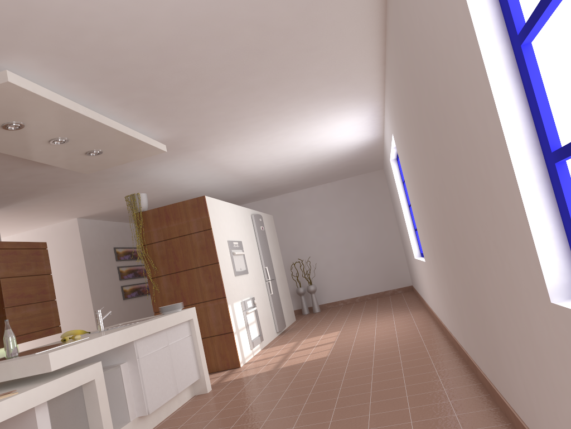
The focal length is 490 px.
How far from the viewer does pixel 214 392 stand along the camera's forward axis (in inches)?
179

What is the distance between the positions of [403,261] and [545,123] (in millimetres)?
8773

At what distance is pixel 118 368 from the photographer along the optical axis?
3531mm

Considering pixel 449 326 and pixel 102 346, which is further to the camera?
pixel 449 326

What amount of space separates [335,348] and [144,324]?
7.77 ft

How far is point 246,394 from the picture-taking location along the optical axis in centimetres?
420

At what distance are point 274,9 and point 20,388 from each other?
102 inches

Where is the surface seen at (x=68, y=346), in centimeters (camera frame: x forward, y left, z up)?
(295, 129, -78)

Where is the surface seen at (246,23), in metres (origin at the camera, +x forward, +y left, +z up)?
(3.09, 0.24, 1.19)

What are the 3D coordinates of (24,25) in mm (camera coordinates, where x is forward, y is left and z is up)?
(2595, 1371, 991)

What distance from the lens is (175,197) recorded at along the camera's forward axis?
26.6 feet

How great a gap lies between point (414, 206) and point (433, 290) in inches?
36.1

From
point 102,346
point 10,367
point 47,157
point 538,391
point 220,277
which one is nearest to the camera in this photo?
point 538,391

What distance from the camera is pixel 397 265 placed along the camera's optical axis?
32.4ft

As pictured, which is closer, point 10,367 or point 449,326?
point 10,367

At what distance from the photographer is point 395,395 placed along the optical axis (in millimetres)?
3230

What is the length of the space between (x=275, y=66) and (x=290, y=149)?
283 centimetres

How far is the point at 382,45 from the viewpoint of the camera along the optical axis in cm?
390

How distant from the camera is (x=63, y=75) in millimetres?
3218

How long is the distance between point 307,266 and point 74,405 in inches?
293

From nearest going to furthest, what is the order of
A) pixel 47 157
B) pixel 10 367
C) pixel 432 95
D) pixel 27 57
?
pixel 432 95 → pixel 10 367 → pixel 27 57 → pixel 47 157

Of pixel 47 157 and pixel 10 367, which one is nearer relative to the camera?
pixel 10 367

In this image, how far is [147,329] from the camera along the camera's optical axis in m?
3.79
